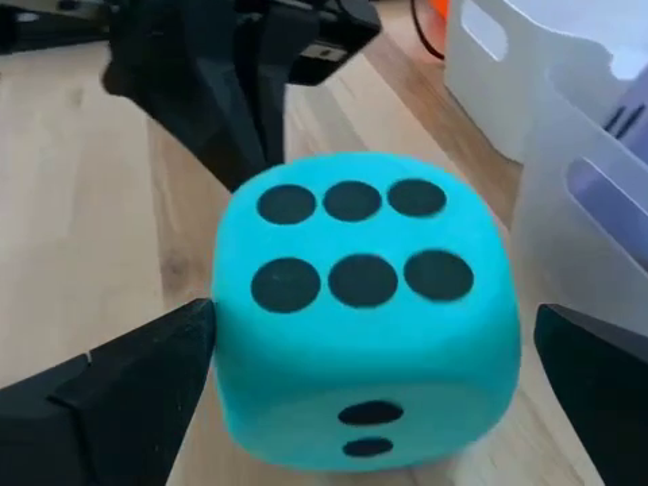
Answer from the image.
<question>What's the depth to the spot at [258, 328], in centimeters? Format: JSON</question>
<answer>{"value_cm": 10.1}</answer>
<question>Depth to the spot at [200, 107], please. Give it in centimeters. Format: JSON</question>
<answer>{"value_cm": 16.1}</answer>
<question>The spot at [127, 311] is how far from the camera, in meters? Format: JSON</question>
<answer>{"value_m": 0.202}</answer>
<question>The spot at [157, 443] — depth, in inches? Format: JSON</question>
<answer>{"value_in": 3.2}</answer>
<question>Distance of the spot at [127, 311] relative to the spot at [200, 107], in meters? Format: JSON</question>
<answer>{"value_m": 0.100}</answer>
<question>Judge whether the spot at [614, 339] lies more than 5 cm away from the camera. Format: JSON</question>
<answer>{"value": true}</answer>
